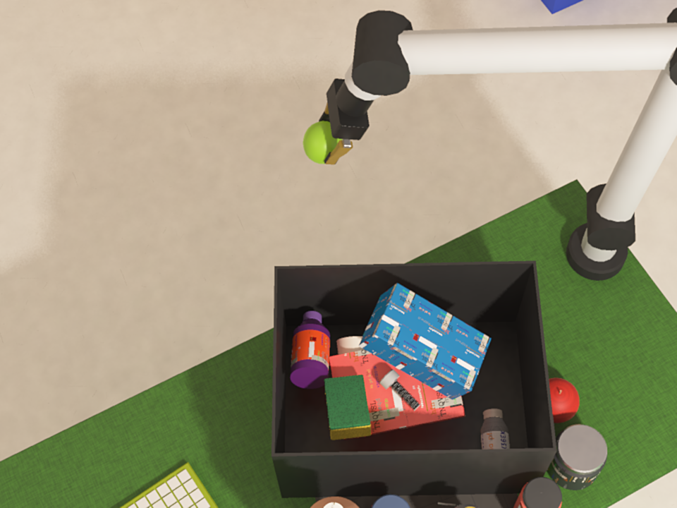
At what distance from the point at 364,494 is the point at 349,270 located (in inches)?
14.04

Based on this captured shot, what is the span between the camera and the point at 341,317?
5.994 feet

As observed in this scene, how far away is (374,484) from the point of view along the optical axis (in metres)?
1.660

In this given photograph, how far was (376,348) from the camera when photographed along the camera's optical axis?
1.612 m

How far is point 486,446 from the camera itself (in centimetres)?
171.4

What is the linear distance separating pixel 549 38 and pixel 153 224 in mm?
1519

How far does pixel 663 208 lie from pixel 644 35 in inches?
55.24

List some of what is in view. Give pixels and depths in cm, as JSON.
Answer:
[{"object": "sponge", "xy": [347, 407], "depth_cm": 163.2}, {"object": "bolt", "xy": [399, 389], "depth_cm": 166.4}]

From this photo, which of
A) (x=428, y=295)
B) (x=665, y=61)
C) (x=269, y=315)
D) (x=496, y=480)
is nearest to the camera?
(x=665, y=61)

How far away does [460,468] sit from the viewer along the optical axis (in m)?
1.593

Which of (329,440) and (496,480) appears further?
(329,440)

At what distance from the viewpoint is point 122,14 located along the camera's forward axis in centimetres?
302.7

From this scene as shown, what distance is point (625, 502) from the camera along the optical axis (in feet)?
7.765

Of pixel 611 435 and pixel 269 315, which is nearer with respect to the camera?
pixel 611 435

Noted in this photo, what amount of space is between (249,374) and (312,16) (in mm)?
1469

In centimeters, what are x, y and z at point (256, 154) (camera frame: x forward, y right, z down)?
(280.4, -21.2, -25.7)

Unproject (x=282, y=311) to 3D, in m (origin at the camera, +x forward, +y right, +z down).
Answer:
(1.766, -0.091, 0.093)

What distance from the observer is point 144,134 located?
2839 mm
